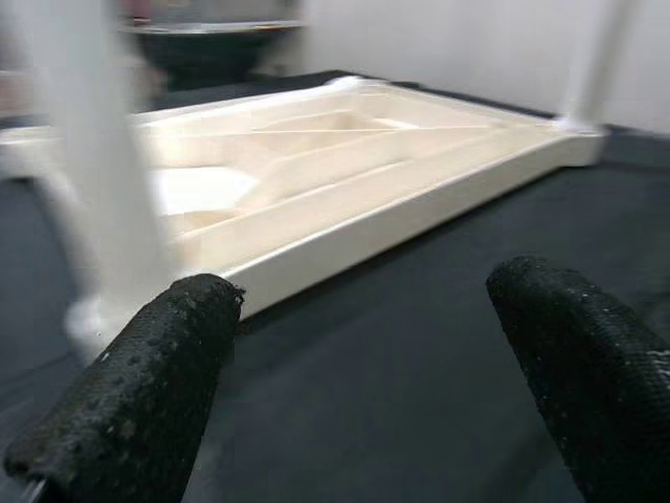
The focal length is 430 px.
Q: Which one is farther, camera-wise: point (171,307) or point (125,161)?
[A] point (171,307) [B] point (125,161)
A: B
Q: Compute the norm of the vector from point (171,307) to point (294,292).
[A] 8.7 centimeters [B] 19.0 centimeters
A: B
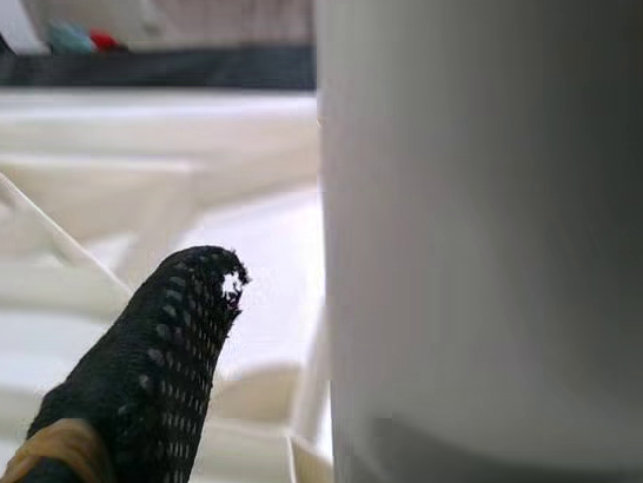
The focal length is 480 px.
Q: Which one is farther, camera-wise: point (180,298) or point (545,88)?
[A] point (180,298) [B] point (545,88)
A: A
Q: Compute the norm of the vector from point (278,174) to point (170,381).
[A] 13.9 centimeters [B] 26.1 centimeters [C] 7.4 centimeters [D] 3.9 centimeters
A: B
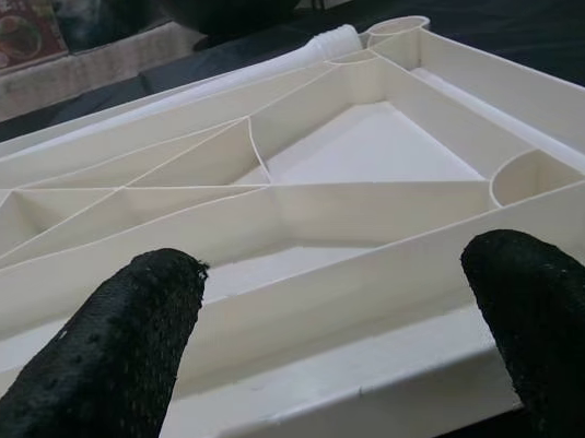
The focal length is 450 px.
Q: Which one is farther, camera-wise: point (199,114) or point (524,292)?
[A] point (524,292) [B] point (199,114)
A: B
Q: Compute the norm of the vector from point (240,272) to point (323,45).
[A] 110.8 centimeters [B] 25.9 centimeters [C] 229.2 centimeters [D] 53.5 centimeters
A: B
